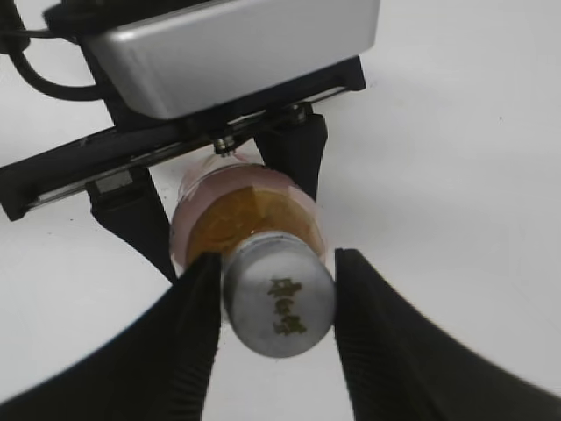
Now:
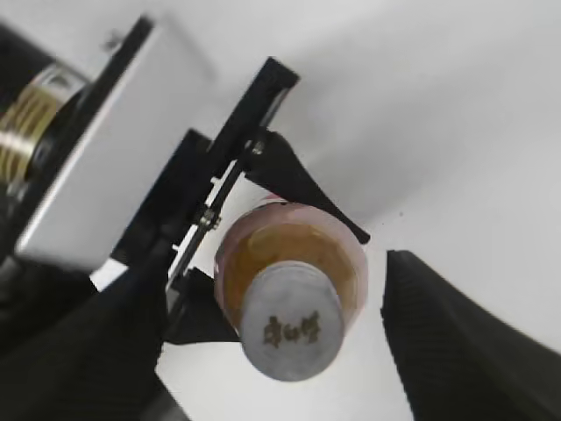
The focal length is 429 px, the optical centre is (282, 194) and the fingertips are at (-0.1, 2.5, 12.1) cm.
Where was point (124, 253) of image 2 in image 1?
[119, 113]
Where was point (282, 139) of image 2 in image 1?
[324, 125]
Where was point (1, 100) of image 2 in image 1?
out of view
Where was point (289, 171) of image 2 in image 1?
[311, 152]
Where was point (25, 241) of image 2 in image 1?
[136, 34]
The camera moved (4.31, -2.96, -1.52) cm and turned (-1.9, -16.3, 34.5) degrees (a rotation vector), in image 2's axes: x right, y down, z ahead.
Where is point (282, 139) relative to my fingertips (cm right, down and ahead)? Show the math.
Match in image 1: (324, 125)
Lens distortion: small
With the camera's turn undone = (324, 125) rotated by (1.9, 16.3, -34.5) degrees = (392, 57)
Shift in x = 392 − 282 = 110 px
Pixels from centre = 392 − 282 = 110 px
Depth = (focal length × move right − pixels from centre × move ahead) ÷ shift = (429 × 4.31 − 110 × (-1.52)) ÷ 110 = (1848.99 − (-167.2)) ÷ 110 = 2016.19 ÷ 110 = 18.3 cm
Right of the camera = (x − centre x) × depth ÷ focal length = (282 − 282) × 18.3 ÷ 429 = 0.0 cm
Down from the camera = (y − centre y) × depth ÷ focal length = (139 − 194) × 18.3 ÷ 429 = -2.3 cm
From the fingertips = (right, down, depth) − fingertips = (0.0, -2.3, 18.3) − (-0.1, 2.5, 12.1) = (0.1, -4.8, 6.2) cm
Between the fingers? no
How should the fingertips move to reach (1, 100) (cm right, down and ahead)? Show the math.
Match in image 1: out of view, so can't triangulate
Depth by eye ≈ 15.4 cm
Right of the camera = (x − centre x) × depth ÷ focal length = (1 − 282) × 15.4 ÷ 429 = -10.1 cm
Down from the camera = (y − centre y) × depth ÷ focal length = (100 − 194) × 15.4 ÷ 429 = -3.4 cm
From the fingertips = (right, down, depth) − fingertips = (-10.1, -3.4, 15.4) − (-0.1, 2.5, 12.1) = (-10.0, -5.9, 3.3) cm
Between the fingers? no
